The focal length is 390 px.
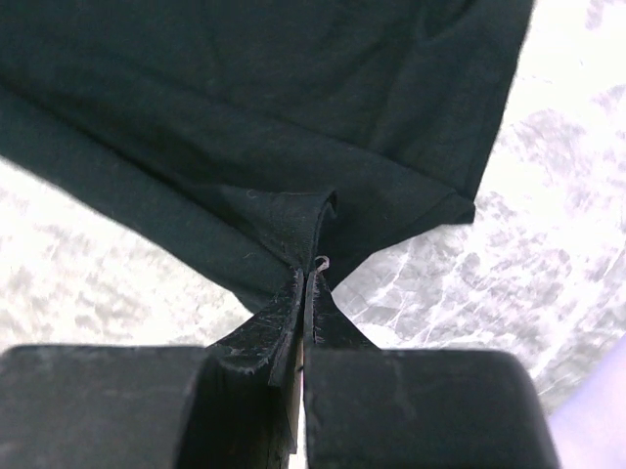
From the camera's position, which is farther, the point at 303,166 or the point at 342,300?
the point at 342,300

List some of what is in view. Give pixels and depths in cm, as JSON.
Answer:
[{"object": "black cloth", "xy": [275, 117], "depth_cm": 22.0}]

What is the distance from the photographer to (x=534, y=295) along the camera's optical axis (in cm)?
24.9

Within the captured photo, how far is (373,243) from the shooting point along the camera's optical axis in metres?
0.229

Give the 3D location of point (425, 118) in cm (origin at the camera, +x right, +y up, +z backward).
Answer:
(6.0, 6.6, -22.1)

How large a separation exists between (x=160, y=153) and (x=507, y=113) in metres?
0.203

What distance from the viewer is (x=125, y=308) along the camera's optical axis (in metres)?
0.239

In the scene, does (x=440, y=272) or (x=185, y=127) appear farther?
(x=440, y=272)

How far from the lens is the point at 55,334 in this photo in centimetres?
24.1

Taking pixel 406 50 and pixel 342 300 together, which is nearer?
pixel 406 50

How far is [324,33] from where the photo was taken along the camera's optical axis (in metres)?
0.210

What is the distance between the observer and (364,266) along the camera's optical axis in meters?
0.240

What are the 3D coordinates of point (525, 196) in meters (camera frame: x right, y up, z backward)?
(0.126, 0.022, -0.235)

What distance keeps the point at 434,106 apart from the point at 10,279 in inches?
10.82

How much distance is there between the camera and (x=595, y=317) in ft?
0.833

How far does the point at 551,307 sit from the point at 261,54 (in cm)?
24.0

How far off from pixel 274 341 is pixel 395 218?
0.155 meters

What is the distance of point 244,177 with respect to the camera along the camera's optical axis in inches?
8.77
